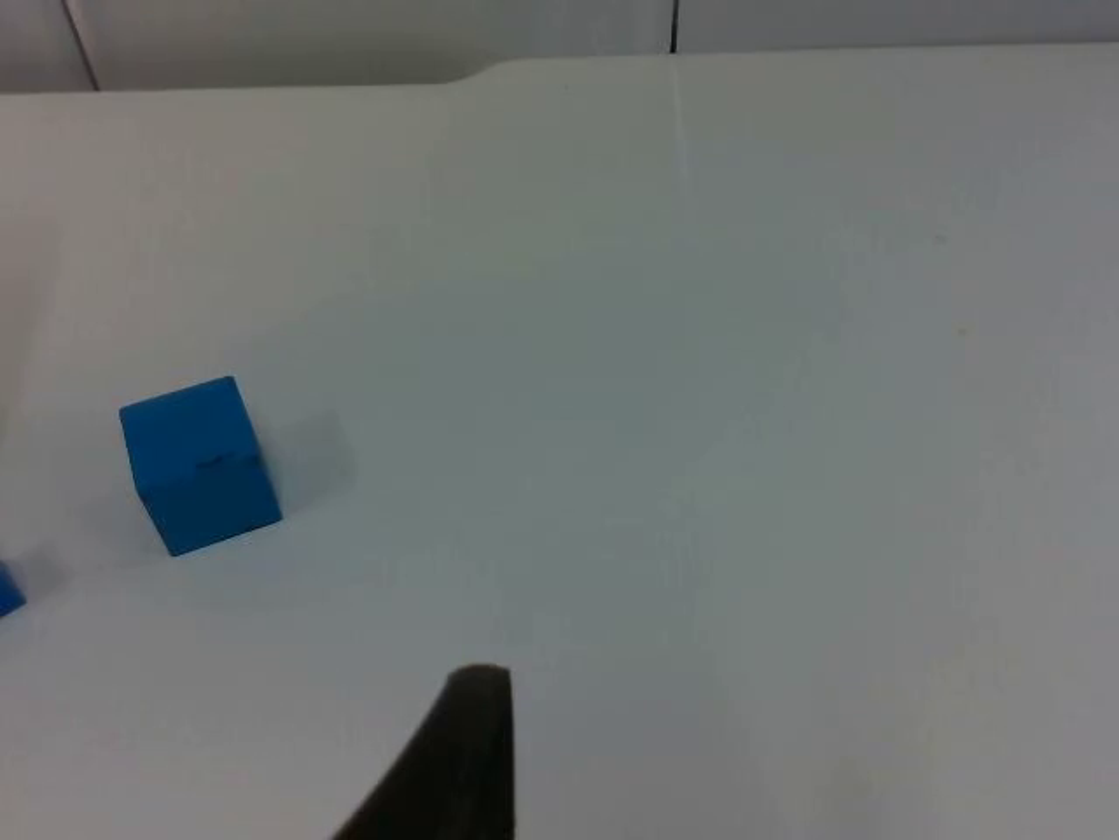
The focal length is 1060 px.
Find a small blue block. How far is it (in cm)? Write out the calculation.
Pixel: (200, 473)
Edge pixels: (172, 392), (221, 540)
Apparent size = sqrt((221 - 172)**2 + (540 - 392)**2) = 156 px
True size ~ 6.7 cm
Distance = focal length * true size / apparent size = 1060 * 6.7 / 156 = 45.5 cm
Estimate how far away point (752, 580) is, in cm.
45.3
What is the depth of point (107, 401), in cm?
52.8
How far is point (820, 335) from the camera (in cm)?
55.1
